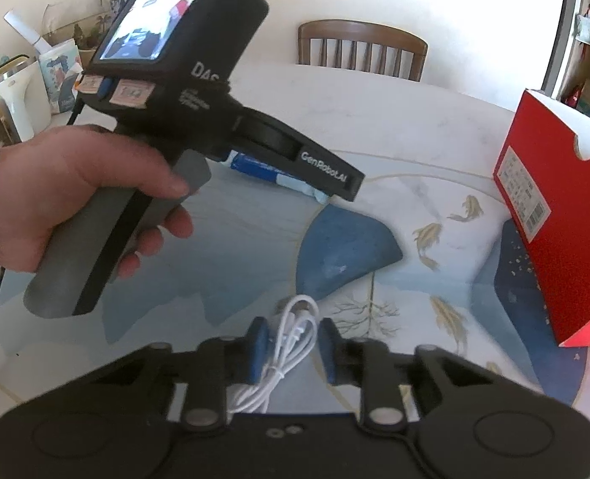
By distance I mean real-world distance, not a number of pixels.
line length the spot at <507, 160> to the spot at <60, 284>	36.4 cm
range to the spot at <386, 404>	5.9 cm
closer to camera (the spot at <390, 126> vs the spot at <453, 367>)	the spot at <453, 367>
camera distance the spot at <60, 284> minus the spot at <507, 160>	-15.0 cm
